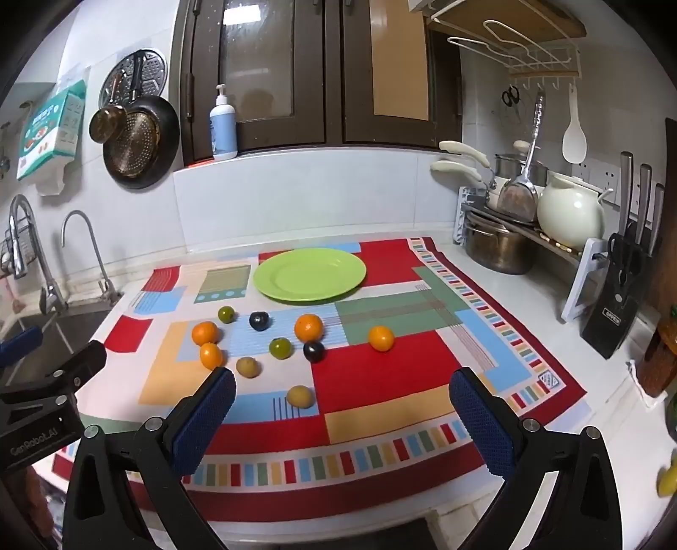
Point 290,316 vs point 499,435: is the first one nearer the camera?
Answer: No
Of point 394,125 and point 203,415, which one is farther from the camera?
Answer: point 394,125
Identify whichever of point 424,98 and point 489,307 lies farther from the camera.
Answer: point 424,98
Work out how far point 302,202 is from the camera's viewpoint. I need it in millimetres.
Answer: 566
